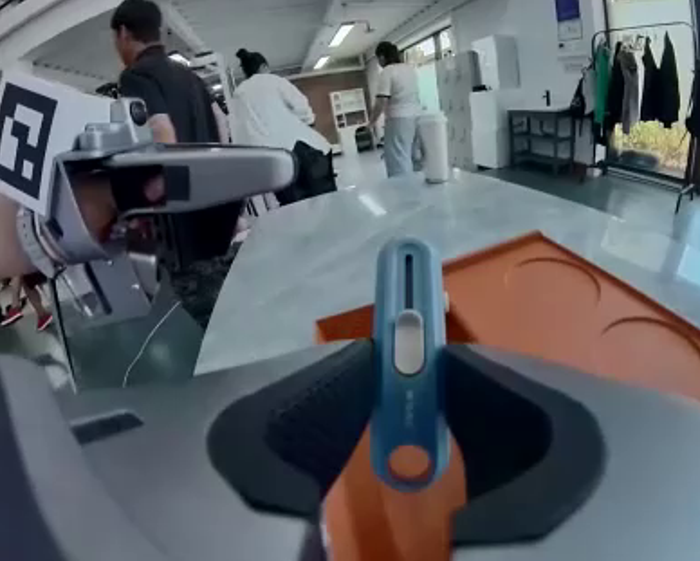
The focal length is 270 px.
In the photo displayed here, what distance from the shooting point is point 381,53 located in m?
1.865

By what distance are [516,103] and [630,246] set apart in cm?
330.9

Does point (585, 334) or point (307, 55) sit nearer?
point (585, 334)

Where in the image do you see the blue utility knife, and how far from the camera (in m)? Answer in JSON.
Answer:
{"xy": [403, 347], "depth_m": 0.117}

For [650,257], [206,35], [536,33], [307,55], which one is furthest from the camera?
[307,55]

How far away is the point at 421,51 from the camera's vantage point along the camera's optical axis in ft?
12.290

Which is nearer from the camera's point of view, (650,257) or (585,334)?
(585,334)

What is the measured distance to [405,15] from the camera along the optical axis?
302.7 centimetres

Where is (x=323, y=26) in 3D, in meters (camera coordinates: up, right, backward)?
(3.559, -0.599, -2.893)

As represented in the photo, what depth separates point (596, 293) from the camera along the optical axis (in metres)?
0.164

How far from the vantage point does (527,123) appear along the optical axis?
7.642 feet

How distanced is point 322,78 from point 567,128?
4434mm

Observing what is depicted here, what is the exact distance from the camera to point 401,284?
113mm

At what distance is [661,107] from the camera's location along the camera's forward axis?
93.5cm

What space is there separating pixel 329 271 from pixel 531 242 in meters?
0.300

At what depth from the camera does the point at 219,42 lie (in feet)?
9.923

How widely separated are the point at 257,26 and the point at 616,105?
177.39 inches

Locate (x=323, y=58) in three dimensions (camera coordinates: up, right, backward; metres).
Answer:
(4.023, -0.706, -4.053)
